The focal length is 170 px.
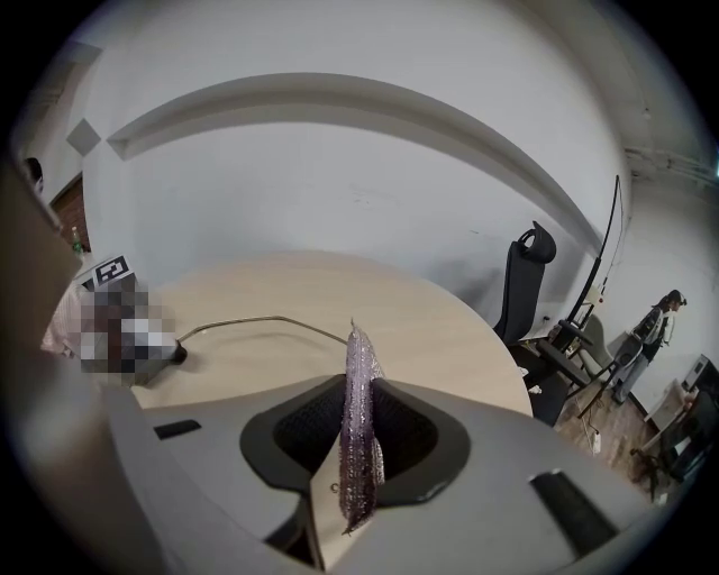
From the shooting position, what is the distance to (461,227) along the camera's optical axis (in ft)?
2.757

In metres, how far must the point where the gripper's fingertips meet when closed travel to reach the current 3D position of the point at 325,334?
0.229

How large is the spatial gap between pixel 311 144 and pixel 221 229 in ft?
1.988

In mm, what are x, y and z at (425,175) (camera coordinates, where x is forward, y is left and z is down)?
(705, -314, -546)

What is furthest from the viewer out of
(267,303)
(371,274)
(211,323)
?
(371,274)

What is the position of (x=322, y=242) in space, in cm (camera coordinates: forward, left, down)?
(80.8, 18.4, -22.8)

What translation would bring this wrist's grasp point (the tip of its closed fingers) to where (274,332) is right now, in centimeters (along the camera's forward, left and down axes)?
(19.5, 15.8, 3.3)

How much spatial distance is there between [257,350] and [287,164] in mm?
768

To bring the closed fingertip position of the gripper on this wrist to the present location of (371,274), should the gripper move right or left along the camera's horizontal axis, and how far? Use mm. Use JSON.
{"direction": "right", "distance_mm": 49}

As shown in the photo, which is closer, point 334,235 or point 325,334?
point 325,334

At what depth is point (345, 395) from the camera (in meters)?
0.098

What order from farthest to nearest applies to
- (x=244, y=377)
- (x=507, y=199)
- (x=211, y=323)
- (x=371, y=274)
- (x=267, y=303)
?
(x=507, y=199)
(x=371, y=274)
(x=267, y=303)
(x=211, y=323)
(x=244, y=377)

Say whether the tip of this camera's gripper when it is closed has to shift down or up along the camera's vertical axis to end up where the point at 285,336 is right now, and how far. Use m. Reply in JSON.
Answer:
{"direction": "down", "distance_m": 0.038}

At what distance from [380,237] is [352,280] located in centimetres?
36.7

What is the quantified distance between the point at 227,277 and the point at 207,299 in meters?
0.129

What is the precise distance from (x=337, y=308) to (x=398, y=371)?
20.7cm

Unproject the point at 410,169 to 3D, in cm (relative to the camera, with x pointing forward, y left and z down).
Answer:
(68.7, -23.7, -56.3)

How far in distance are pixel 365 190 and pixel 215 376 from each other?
82.5cm

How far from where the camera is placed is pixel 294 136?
568 mm

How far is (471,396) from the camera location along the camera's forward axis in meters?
0.227

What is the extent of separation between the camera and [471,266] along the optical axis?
3.157 ft

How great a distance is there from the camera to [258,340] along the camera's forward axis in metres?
0.277

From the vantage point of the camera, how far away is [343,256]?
2.592 ft

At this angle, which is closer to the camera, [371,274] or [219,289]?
[219,289]

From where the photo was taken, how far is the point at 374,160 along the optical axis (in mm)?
658

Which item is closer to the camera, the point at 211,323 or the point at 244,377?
the point at 244,377

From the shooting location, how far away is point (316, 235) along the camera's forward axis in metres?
0.790
